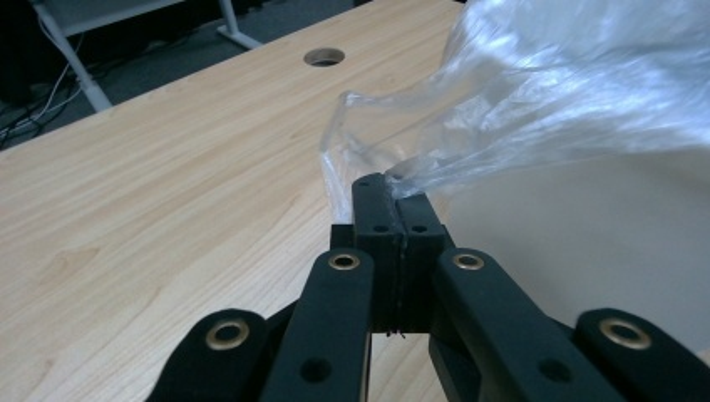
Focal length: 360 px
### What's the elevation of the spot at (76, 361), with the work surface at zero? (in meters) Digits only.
0.00

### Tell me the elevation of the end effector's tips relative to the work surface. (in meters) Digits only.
0.12

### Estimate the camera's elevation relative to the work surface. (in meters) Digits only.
0.20

